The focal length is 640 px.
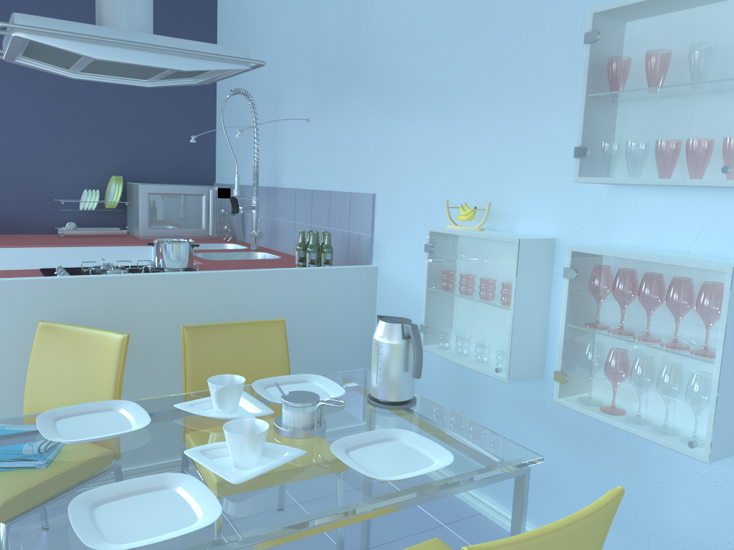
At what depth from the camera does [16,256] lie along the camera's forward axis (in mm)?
3490

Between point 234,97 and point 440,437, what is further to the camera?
point 234,97

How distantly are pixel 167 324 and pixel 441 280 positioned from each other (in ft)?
3.38

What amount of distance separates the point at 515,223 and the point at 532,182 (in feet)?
0.49

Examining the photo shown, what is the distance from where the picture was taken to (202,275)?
242cm

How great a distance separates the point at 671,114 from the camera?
4.83ft

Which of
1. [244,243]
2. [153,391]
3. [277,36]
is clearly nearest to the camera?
[153,391]

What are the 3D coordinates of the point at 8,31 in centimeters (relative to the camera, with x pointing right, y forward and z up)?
(-117, 208, 80)

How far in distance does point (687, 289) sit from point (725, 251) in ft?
0.60

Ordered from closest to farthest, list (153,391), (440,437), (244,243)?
(440,437)
(153,391)
(244,243)

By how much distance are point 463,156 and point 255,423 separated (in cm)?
139

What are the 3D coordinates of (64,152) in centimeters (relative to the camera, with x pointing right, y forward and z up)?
(-194, 408, 79)

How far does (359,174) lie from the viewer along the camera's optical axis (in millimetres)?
2947

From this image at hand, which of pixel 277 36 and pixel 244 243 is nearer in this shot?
pixel 277 36

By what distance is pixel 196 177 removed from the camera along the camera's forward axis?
4558 millimetres

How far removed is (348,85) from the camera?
3.00m

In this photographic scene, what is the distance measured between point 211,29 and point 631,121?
3.64m

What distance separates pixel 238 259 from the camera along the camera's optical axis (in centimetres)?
325

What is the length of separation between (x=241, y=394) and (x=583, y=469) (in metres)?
1.07

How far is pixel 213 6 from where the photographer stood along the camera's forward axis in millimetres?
4446

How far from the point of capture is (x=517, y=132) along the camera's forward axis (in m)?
2.10

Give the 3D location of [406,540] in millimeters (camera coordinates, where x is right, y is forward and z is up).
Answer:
(132, 2105, -879)

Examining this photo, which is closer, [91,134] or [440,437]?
[440,437]
